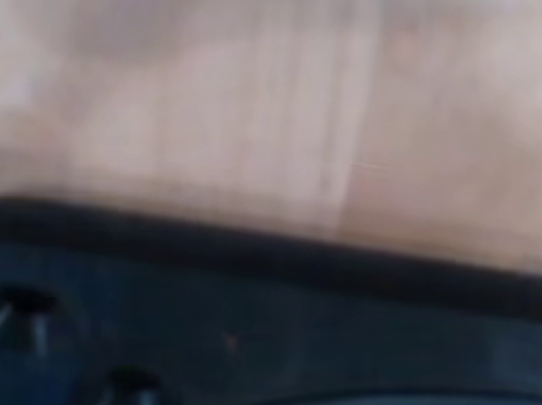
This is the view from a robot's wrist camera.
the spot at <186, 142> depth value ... 4.9 inches
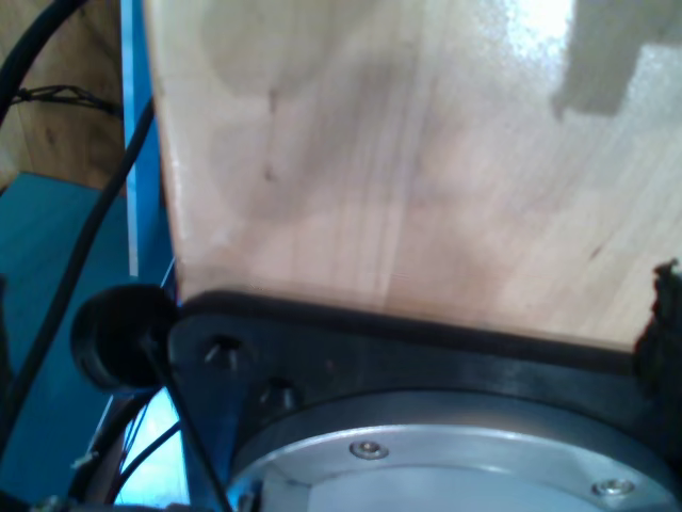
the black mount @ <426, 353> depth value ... 5.2 inches
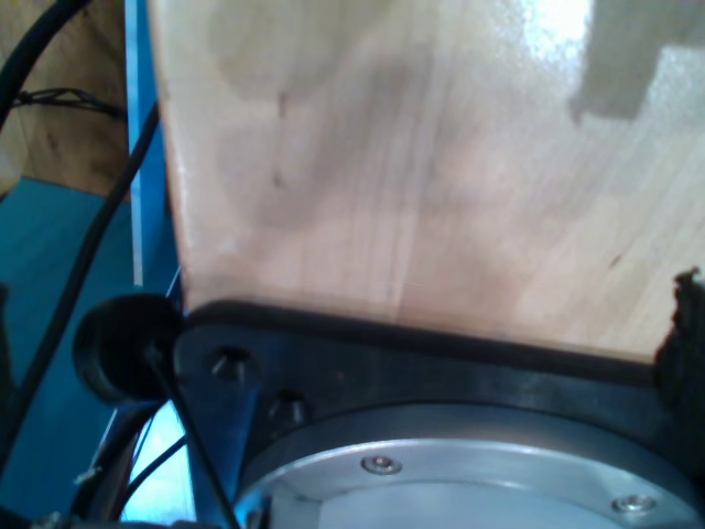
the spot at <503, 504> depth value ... 5.4 inches
